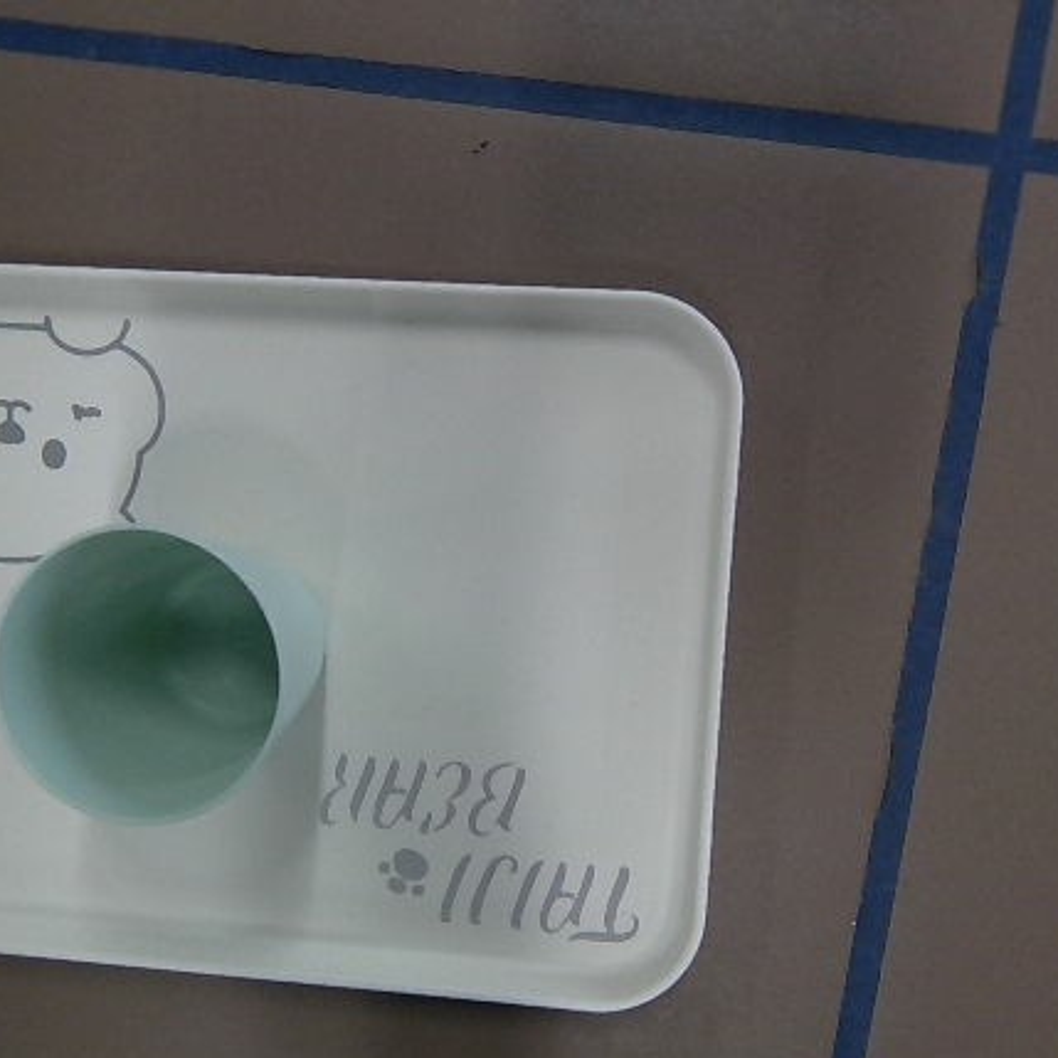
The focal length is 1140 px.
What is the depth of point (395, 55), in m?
0.357
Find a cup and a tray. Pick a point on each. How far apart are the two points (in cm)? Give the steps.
Cup: at (154, 669), depth ~ 36.3 cm
Tray: at (526, 494), depth ~ 35.8 cm
Offset in the image plane ~ 13.1 cm
Depth offset = 36.3 - 35.8 = 0.5 cm
Straight-line distance = sqrt(offset in the image plane**2 + depth offset**2) = sqrt(13.1**2 + 0.5**2) = 13.1 cm
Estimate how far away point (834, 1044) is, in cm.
36.1
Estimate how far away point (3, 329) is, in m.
0.369
